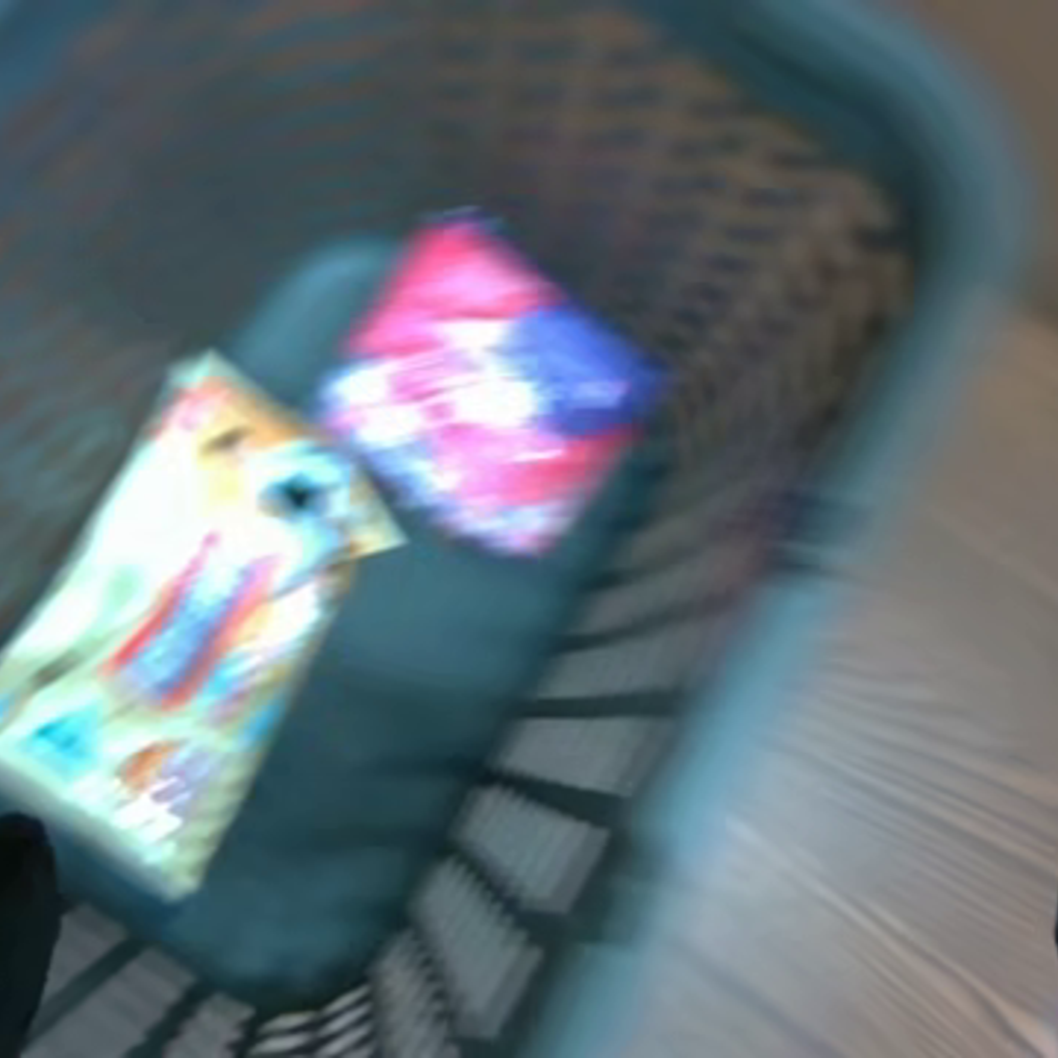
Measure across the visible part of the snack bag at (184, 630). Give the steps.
Actual size ≈ 12.0 cm
Edge pixels: (76, 556), (285, 699)
Size in pixels = √((285 - 76)² + (699 - 556)²) = 253 px
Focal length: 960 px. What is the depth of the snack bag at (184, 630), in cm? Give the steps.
Depth = focal length · actual size / size in pixels = 960 · 12.0 / 253 = 45.5 cm
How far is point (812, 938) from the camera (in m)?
0.504
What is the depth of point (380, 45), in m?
0.392
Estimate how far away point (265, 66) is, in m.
0.380
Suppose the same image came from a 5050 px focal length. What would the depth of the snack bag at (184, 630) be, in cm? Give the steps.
Depth = focal length · actual size / size in pixels = 5050 · 12.0 / 253 = 239.5 cm
